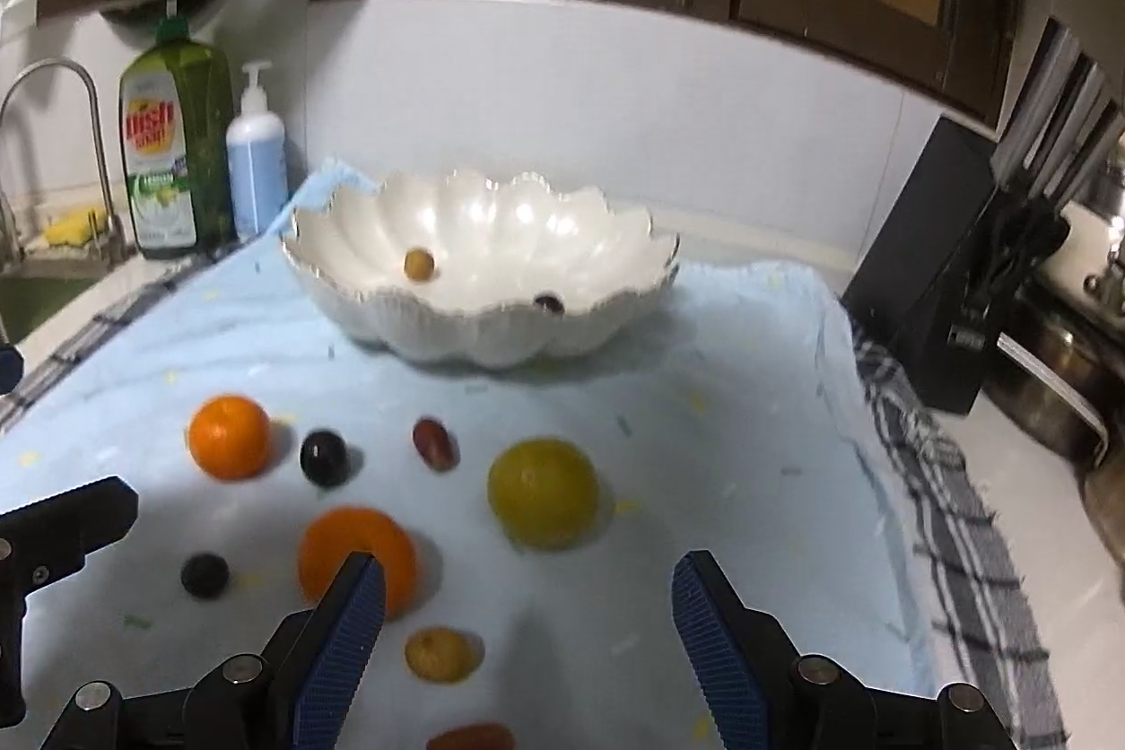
If a curtain were drawn across the photo starting from the left edge, would the small dark round fruit at (324, 449) be hidden before the centre is?
Yes.
Reading the scene left to right like a line of text, which comes first, the yellow-green fruit at (544, 490) or the small dark round fruit at (324, 449)?
The small dark round fruit.
To grab the orange fruit at (230, 433) from the side while staying clear of the yellow-green fruit at (544, 490), approach from its left or right side, camera's view?
Left.
